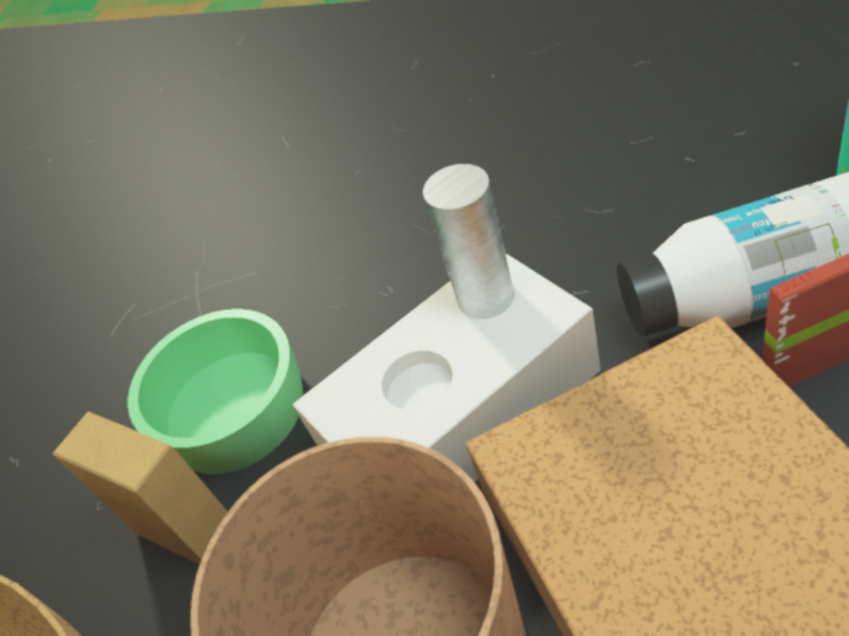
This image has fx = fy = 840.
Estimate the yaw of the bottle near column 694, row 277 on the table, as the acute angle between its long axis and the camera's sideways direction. 12 degrees
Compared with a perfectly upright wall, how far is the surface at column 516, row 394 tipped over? 0 degrees
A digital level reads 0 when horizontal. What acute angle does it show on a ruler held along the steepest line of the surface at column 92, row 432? 0 degrees
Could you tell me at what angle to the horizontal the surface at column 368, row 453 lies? 88 degrees
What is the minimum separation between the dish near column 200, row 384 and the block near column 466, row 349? 0.018 meters
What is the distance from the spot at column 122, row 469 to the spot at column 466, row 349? 0.125 meters
